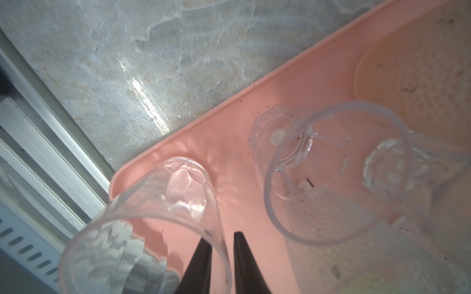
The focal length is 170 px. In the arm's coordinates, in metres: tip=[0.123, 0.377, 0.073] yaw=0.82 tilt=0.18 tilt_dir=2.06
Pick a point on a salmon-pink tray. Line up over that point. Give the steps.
Salmon-pink tray: at (311, 83)
Spot straight below the gripper: (217, 188)
Offset right in the picture ≈ 0.072 m
Offset up in the picture ≈ 0.082 m
Picture right, in the arm's axes = (cos(yaw), sin(yaw)) = (cos(0.82), sin(0.82)) = (0.682, 0.731)
Picture up, in the arm's axes = (-sin(yaw), cos(yaw)) = (-0.731, 0.682)
Move = offset right × picture right + offset up × picture up = 0.072 × (0.682, 0.731) + 0.082 × (-0.731, 0.682) = (-0.011, 0.109) m
Goal = tip + move = (0.123, 0.377) + (-0.011, 0.109) = (0.112, 0.486) m
Distance to move = √((-0.011)² + 0.109²) = 0.110 m
Lined up already (within 0.02 m)? 0.110 ≥ 0.02, so no
